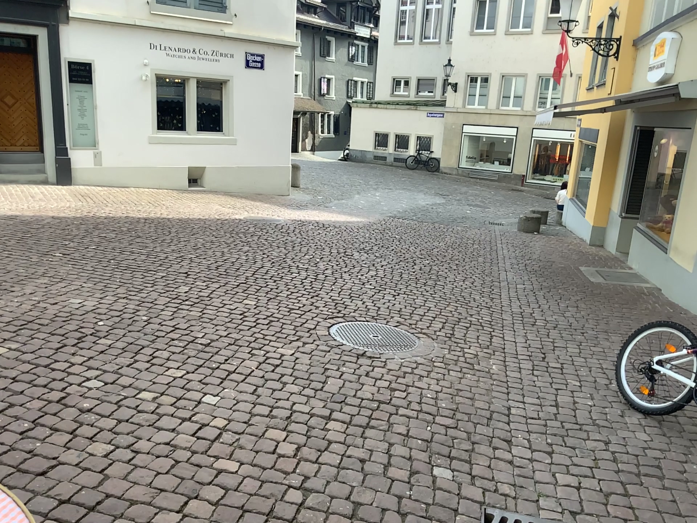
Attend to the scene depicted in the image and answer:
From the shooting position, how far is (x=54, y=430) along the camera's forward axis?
265cm

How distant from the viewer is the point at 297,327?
14.7ft

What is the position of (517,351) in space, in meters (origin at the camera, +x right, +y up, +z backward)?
(1.39, -0.71, -4.62)

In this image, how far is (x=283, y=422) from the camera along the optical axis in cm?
298

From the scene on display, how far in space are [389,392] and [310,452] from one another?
0.91m

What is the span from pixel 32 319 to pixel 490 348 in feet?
11.0

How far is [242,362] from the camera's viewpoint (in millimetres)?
3684

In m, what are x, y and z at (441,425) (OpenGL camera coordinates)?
(0.54, -0.90, -3.19)

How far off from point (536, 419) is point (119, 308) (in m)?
3.05

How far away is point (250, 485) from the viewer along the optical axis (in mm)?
2432

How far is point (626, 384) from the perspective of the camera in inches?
148

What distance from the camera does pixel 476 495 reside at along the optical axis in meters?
2.57

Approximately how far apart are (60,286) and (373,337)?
2607 millimetres

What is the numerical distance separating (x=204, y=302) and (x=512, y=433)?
8.79 ft

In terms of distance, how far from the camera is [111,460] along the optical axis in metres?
2.48

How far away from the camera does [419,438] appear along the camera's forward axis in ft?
9.86

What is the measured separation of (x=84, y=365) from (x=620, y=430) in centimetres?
312

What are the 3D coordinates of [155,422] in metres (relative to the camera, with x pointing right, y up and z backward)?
(-0.92, -0.78, -2.83)
